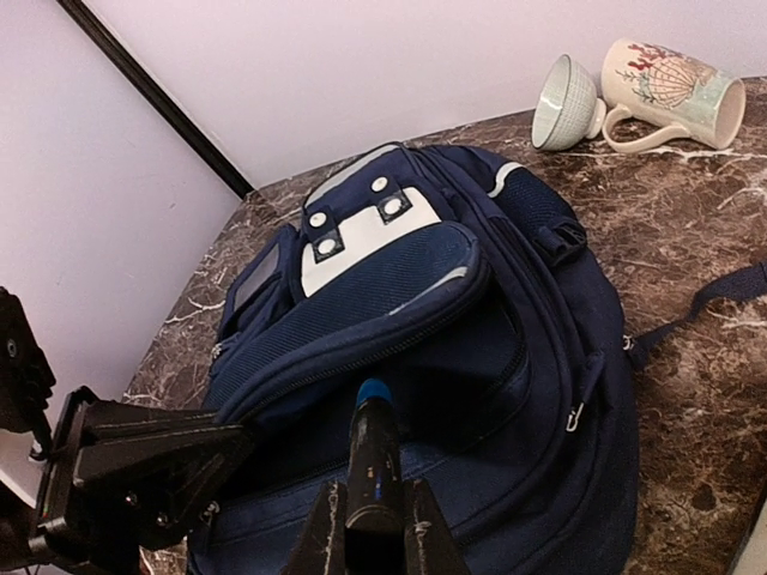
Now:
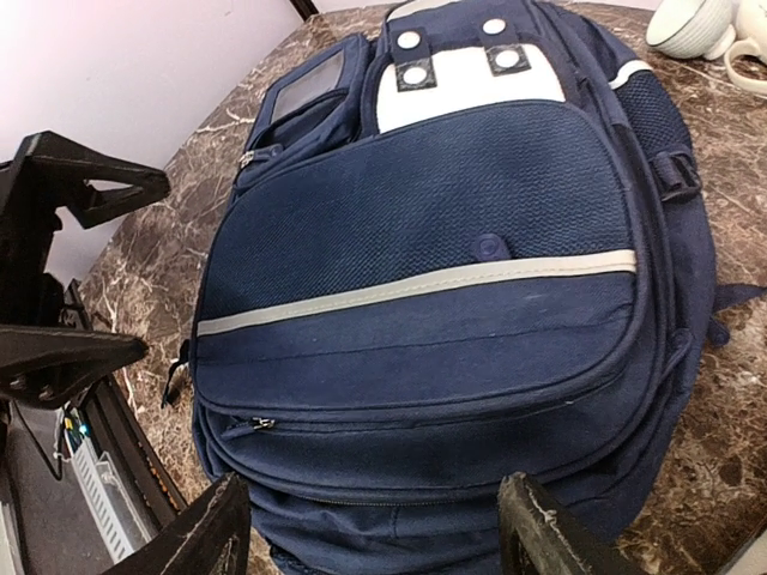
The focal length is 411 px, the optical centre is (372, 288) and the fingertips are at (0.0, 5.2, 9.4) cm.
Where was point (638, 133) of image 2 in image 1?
[518, 222]
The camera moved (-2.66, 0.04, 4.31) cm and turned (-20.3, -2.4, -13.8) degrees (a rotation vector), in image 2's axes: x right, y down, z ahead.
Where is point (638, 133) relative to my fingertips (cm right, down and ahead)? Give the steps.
In image 1: (518, 222)
Lens distortion: too large to triangulate
Estimated depth ≈ 21.5 cm
Right of the camera ≈ 17.2 cm
Down from the camera ≈ -10.0 cm
From the fingertips = (right, down, depth) - fingertips = (17.2, -10.0, 21.5) - (0.0, 5.2, 9.4) = (17.2, -15.2, 12.1) cm
Between the fingers? no
